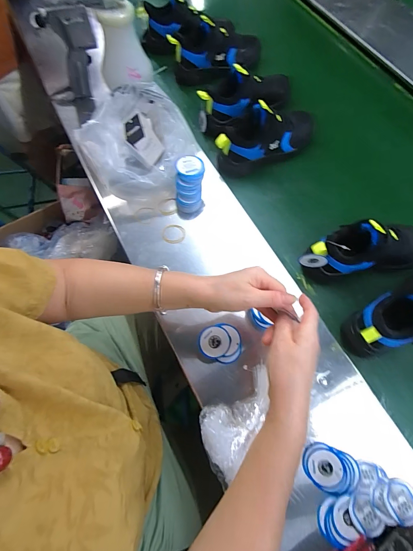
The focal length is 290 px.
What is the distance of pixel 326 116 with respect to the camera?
66.1 centimetres

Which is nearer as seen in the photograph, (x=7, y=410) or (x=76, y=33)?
(x=7, y=410)

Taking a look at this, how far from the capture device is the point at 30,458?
0.857 ft

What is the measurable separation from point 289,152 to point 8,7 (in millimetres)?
832

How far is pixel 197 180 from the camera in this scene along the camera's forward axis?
0.523 metres

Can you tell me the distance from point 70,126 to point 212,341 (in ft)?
1.794

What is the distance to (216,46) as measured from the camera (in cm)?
66.7

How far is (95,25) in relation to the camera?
52.8 cm

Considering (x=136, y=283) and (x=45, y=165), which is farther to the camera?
(x=45, y=165)

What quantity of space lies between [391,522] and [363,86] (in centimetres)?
89.8

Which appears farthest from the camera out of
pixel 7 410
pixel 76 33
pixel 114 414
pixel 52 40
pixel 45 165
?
pixel 45 165

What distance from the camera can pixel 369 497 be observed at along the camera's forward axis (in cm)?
39.9

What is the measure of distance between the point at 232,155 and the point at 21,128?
2.544 feet

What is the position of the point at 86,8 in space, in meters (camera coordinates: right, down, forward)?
(-0.214, -0.483, 0.505)

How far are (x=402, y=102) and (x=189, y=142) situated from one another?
1.895 ft

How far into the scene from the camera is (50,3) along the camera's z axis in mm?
488

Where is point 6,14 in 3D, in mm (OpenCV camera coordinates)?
(-526, -690, 756)

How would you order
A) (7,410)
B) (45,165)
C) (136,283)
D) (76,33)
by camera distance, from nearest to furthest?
(7,410) < (136,283) < (76,33) < (45,165)

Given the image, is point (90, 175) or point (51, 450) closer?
point (51, 450)

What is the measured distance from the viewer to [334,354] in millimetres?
465

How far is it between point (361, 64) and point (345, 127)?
0.233m

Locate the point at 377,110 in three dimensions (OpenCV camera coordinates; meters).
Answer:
(0.437, -0.423, 0.677)

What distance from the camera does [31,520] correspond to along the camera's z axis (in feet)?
0.772
